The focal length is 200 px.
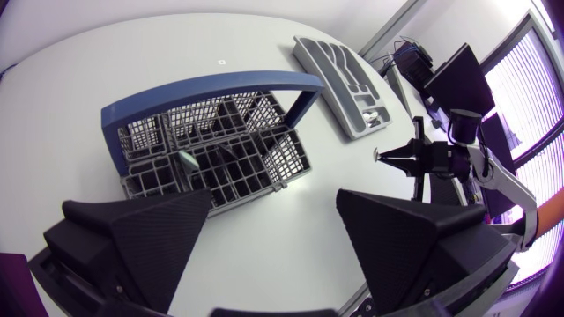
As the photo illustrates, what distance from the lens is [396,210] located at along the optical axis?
5.6 centimetres

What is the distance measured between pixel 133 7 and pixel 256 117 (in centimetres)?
53.7

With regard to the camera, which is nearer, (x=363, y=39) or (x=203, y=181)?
(x=203, y=181)

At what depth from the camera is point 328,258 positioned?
0.331 m

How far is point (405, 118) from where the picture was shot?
783 millimetres

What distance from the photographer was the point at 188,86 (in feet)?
0.402

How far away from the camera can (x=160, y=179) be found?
0.178 metres

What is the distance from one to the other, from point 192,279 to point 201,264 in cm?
2.9

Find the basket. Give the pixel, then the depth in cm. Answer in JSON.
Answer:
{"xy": [211, 151], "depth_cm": 21.3}

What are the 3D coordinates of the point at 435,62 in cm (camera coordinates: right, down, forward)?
(169.4, -84.5, 144.9)

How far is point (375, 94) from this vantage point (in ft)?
2.102

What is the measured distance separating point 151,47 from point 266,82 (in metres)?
0.415

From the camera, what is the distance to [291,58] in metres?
0.576

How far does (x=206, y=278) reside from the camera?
0.778ft

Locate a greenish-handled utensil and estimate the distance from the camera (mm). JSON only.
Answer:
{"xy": [188, 160], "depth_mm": 167}

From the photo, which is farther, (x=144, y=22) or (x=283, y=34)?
(x=283, y=34)

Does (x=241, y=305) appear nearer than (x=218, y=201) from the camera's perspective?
No

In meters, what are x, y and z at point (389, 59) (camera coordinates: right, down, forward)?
(0.854, -0.620, 1.198)

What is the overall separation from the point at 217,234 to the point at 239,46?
0.471 m
